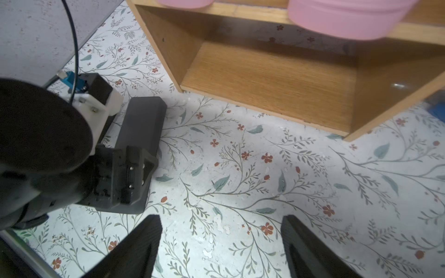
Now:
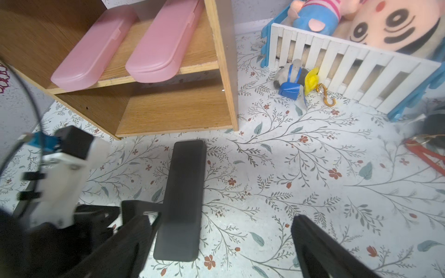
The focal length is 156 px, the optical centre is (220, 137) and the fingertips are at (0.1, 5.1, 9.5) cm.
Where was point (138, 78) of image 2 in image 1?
[296, 17]
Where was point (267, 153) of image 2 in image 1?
[390, 193]
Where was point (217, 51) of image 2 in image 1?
out of view
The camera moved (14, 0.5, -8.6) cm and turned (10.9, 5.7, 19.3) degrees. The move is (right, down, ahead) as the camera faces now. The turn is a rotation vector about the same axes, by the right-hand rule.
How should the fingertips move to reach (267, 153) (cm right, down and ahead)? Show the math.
Match in image 1: (390, 193)
Lens distortion: small
With the camera's turn undone = (390, 193) rotated by (-10.9, -5.7, -19.3) degrees = (379, 165)
Shift in x = 379 - 267 = 112 px
Pixels from centre = 379 - 220 = 159 px
Depth = (focal length · move right - pixels from centre · move ahead) / shift = (156 · 14 - 159 · (-8.6)) / 112 = (2184 - (-1367.4)) / 112 = 3551.4 / 112 = 31.7 cm
Right of the camera ≈ 9.6 cm
Down from the camera ≈ 3.1 cm
From the fingertips = (right, down, depth) - fingertips = (9.6, 3.1, 31.7) - (0.1, 5.1, 9.5) = (9.5, -2.0, 22.2) cm
Between the fingers? no
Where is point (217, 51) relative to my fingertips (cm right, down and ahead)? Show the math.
Match in image 1: out of view, so can't triangulate
Depth by eye ≈ 19.6 cm
Right of the camera ≈ -0.4 cm
Down from the camera ≈ -10.1 cm
From the fingertips = (right, down, depth) - fingertips = (-0.4, -10.1, 19.6) - (0.1, 5.1, 9.5) = (-0.5, -15.2, 10.1) cm
Between the fingers? no
